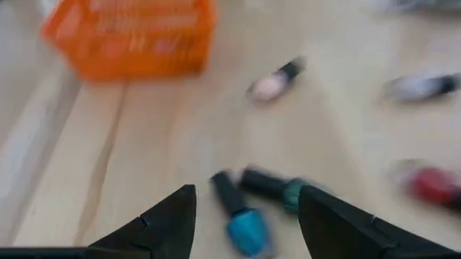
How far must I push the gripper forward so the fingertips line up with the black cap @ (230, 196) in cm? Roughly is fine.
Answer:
5 cm
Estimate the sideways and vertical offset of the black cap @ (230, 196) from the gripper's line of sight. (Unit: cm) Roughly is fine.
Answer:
left by 0 cm, then down by 3 cm
